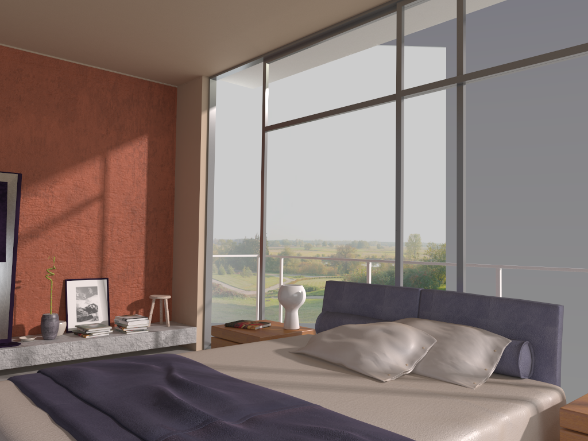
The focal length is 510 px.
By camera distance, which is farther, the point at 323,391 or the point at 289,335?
the point at 289,335

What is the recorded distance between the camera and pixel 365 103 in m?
4.23

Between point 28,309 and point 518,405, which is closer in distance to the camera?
point 518,405

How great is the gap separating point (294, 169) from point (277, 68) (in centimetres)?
1733

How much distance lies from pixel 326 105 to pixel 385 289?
2052cm

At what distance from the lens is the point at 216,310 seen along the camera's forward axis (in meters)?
22.5

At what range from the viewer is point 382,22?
4.41 meters

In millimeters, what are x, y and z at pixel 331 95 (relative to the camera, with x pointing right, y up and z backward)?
(1711, 5708, -23168)

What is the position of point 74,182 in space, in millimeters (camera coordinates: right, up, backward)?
(-2355, 409, -5461)

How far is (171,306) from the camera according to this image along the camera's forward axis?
20.3 ft

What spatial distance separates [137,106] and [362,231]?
700 inches

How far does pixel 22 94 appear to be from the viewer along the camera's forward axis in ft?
16.8

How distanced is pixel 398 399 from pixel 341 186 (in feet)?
68.9

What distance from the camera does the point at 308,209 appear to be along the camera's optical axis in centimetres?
2289

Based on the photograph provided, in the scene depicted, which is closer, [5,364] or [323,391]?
[323,391]

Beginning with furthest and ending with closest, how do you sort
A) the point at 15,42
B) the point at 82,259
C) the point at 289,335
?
the point at 82,259
the point at 15,42
the point at 289,335

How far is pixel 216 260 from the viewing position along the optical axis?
74.2ft

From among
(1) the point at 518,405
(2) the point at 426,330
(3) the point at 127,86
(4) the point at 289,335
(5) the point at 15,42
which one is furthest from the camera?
(3) the point at 127,86

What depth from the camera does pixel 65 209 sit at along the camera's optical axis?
5390mm

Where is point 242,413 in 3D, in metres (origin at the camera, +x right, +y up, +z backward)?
(-0.19, -0.72, -1.89)

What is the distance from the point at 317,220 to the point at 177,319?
55.8 feet

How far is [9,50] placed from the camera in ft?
16.6

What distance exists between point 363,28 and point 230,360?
3162 mm
